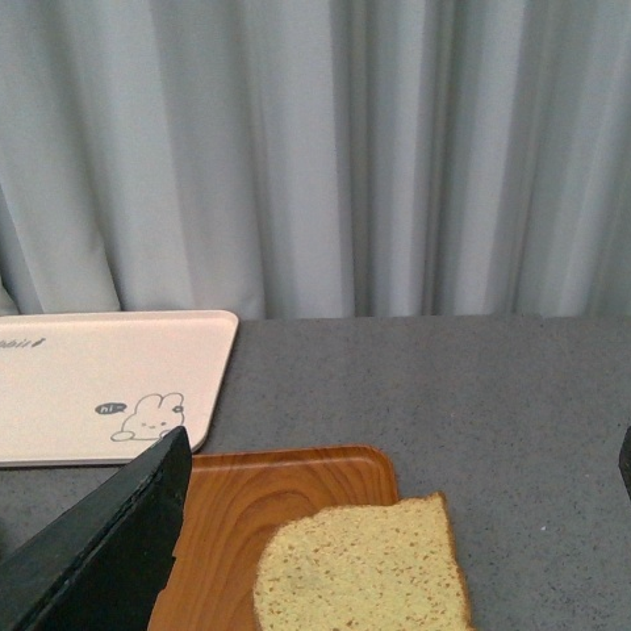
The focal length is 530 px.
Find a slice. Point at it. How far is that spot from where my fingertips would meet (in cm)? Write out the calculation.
Where the fingertips would meet: at (392, 439), depth ~ 10.0 cm
Slice: at (346, 565), depth ~ 36.6 cm
Ahead = object depth - fingertip depth = 36.6 - 10.0 = 26.6 cm
Right of the fingertips ~ -1.2 cm
Down from the fingertips ~ 14.9 cm
Distance = sqrt(ahead**2 + right**2 + down**2) = sqrt(26.6**2 + (-1.2)**2 + 14.9**2) = 30.5 cm
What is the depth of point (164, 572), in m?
0.089
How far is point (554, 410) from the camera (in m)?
0.545
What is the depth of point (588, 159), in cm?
62.5
